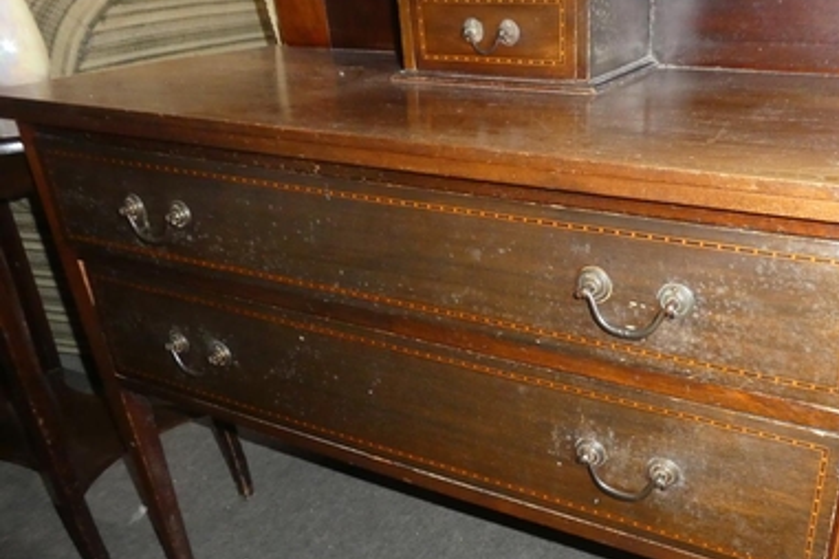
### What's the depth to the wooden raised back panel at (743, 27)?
134.4 cm from the camera.

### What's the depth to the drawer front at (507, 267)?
107.5 cm from the camera.

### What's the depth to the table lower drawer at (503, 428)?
117.8 cm from the camera.

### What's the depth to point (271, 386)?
133.9 cm from the camera.

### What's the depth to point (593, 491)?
116.1 cm from the camera.

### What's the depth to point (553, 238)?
103.8 cm from the camera.

